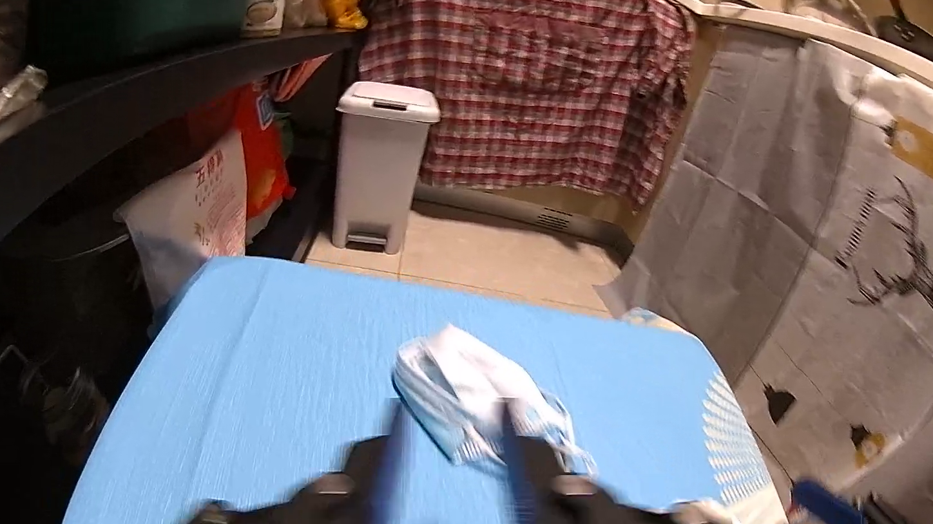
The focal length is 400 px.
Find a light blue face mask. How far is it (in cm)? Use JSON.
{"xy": [454, 383], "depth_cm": 20.8}
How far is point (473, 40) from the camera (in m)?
0.75
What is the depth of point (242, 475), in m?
0.16
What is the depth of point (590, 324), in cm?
32.3
